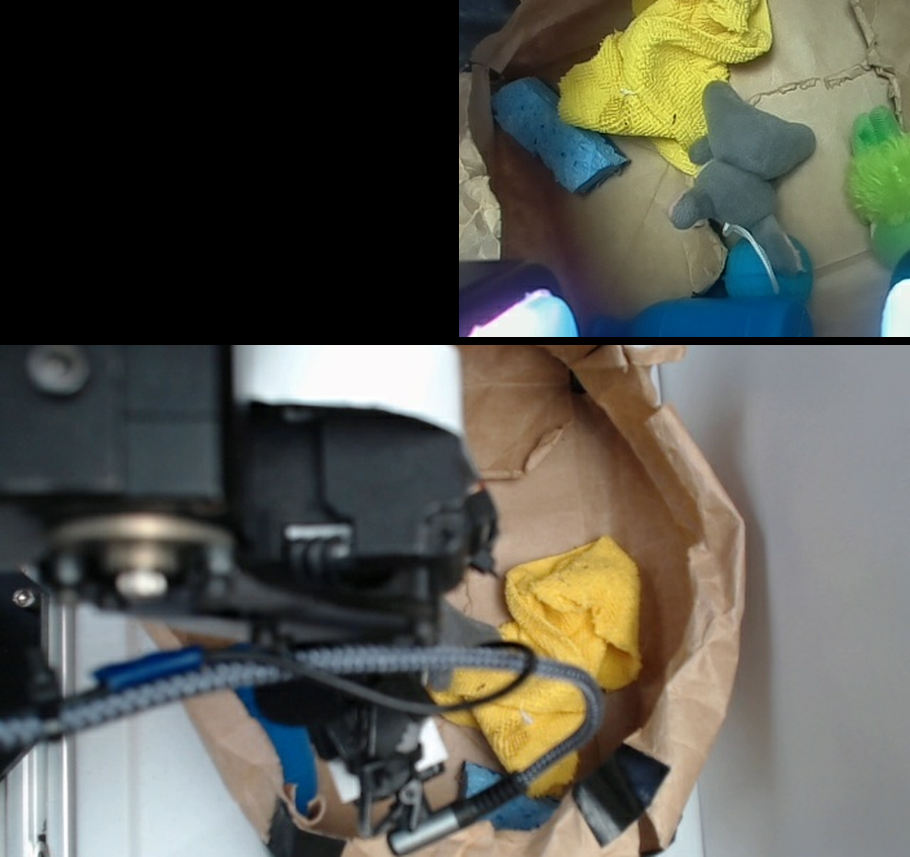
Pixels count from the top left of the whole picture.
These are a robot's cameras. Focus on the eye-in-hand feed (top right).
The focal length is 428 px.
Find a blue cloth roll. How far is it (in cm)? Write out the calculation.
Position in the image: (560, 138)
Endpoints: (503, 85), (604, 180)
Span in the image = √((604 - 503)² + (180 - 85)²) = 139 px
Real span ≈ 6.8 cm
Distance from the camera = focal length × real span / span in the image = 428 × 6.8 / 139 = 20.9 cm
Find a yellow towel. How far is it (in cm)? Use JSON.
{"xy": [679, 48], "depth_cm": 20.5}
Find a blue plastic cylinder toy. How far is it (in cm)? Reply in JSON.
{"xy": [718, 336], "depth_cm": 16.0}
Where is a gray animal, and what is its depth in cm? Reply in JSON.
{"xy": [743, 165], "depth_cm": 18.2}
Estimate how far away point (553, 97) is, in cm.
21.2
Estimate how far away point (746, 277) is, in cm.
17.8
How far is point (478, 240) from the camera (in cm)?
12.6
